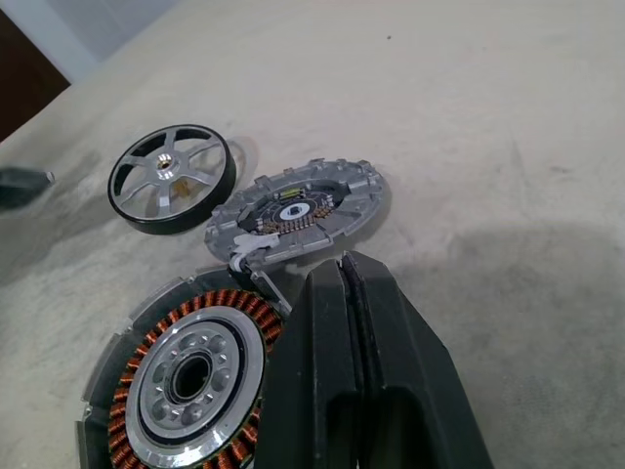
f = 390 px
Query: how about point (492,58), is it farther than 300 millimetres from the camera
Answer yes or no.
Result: no
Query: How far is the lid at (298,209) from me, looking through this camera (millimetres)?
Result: 187 millimetres
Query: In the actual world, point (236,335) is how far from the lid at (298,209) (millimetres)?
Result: 70 millimetres
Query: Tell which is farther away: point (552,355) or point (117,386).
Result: point (117,386)
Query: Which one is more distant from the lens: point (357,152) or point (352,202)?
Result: point (357,152)
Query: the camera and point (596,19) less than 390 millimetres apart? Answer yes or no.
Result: yes
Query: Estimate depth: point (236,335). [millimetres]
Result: 144 millimetres
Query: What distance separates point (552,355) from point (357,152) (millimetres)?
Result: 138 millimetres
